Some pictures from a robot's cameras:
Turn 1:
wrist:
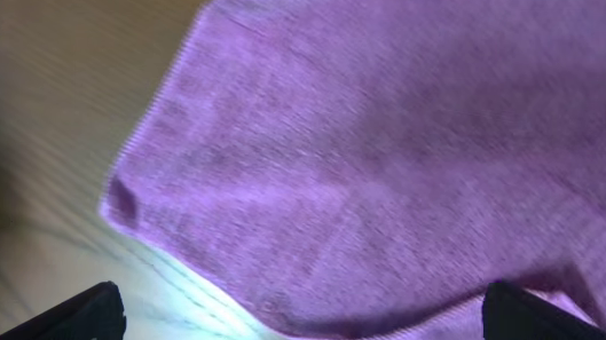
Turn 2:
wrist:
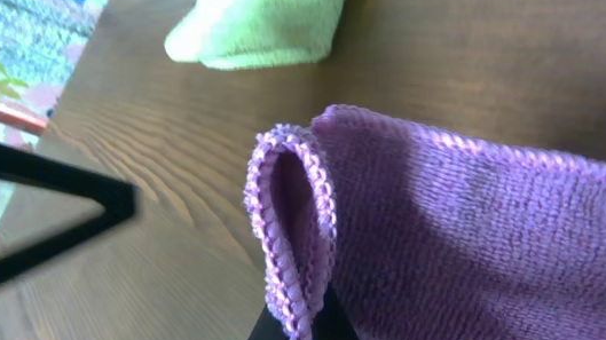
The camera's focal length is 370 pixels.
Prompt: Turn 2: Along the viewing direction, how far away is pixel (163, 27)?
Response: 45.9 centimetres

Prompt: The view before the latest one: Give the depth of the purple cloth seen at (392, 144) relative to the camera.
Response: 20.0 centimetres

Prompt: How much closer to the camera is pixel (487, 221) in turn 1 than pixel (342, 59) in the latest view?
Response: 5.4 centimetres

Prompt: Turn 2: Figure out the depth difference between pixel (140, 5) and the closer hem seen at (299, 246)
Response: 46.2 centimetres

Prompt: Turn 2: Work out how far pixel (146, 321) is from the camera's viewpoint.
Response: 28.2 centimetres

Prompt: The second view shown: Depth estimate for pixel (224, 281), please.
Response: 24.4 centimetres

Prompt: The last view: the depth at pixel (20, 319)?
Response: 43.3 centimetres

